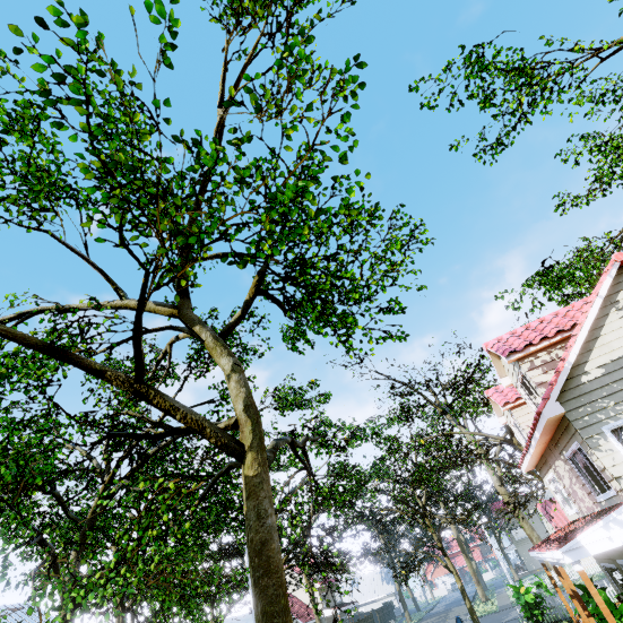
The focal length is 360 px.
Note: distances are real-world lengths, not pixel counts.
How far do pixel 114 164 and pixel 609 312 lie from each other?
1296 centimetres

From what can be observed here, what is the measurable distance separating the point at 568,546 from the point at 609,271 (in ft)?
25.6

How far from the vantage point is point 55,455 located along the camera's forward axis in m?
7.89

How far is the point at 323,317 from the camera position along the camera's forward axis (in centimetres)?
816

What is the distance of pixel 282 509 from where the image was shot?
965 inches

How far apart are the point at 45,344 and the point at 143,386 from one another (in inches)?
60.5

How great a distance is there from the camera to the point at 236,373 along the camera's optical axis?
6605 millimetres

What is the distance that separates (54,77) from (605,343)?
13271 millimetres

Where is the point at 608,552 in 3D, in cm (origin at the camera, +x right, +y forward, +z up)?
(967, 1190, -788)

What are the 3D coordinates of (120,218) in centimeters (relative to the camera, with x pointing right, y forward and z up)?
(-232, 433, 111)

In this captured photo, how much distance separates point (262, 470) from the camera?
5.37 meters

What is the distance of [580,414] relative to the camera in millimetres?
9772

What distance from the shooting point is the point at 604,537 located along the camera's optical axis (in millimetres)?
8387

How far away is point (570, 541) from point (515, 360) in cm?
490

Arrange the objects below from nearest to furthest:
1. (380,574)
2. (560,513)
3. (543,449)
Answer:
(543,449) → (560,513) → (380,574)

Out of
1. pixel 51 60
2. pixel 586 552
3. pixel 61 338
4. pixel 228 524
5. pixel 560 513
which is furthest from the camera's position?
pixel 560 513

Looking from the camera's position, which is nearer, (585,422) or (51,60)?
(51,60)

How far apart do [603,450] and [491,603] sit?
132ft

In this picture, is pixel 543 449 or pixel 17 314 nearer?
pixel 17 314

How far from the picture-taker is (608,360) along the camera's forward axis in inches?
401

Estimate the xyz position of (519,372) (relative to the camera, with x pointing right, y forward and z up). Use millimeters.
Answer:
(6678, 11815, -1988)

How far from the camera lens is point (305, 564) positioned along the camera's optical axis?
9.18 metres

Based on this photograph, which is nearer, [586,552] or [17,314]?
[586,552]
